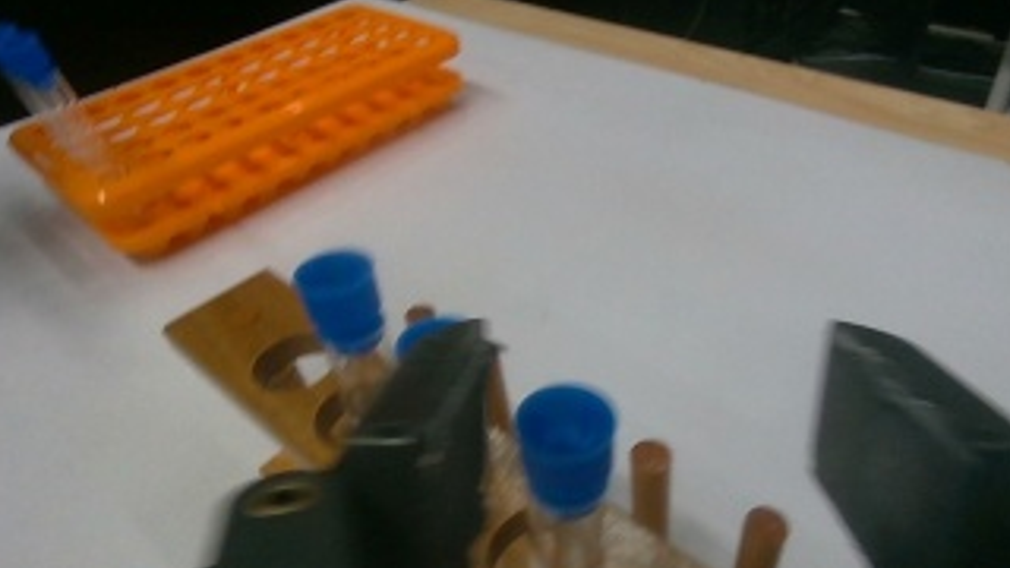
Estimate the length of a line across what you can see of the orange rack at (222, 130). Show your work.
Physical size ≈ 23.6 cm
Edges: (65, 200), (455, 44)
Size in the image = √((455 − 65)² + (200 − 44)²) = 420 px
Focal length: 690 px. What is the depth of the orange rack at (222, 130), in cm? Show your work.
Depth = focal length × physical size / size in the image = 690 × 23.6 / 420 = 38.8 cm
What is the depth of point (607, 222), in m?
0.365
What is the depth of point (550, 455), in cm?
9.0
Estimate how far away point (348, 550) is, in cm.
6.1
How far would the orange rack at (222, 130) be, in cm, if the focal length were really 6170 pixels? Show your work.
Depth = focal length × physical size / size in the image = 6170 × 23.6 / 420 = 346.7 cm
